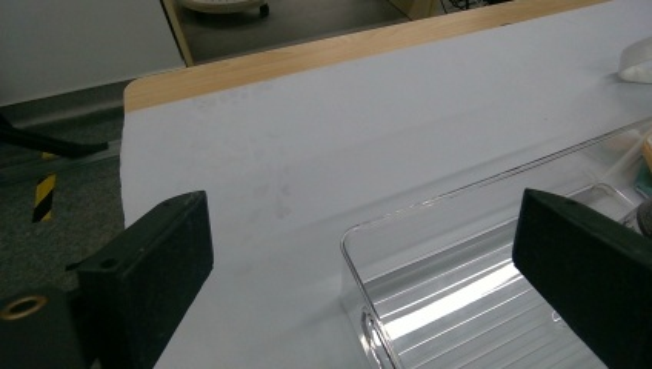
Of pixel 99,123 and pixel 588,94, the one sitting further away is pixel 99,123.
From the viewpoint of this photo, pixel 76,202 is 99 centimetres away.
The camera sees pixel 153,31 at a depth of 121 centimetres.
Pixel 462,96 lies at roughly 37 centimetres from the camera.
Comparing how far pixel 25,60 and pixel 292,289 are from the camera, the farther is pixel 25,60.
